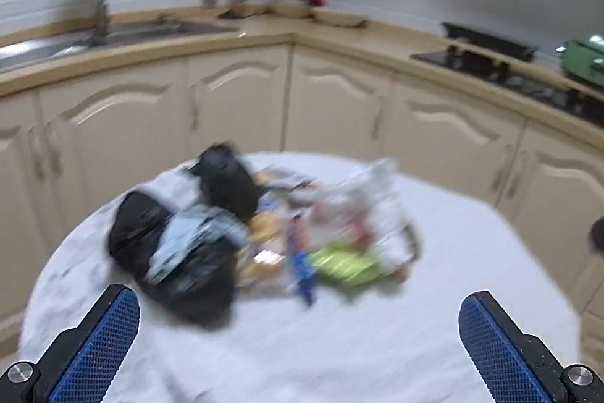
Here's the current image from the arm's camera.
true width of the black bag seen at (228, 188): 53 mm
the stove seen at (575, 102) distance from the black bag seen at (228, 188): 1108 mm
the black bag seen at (228, 188) long side: 85 mm
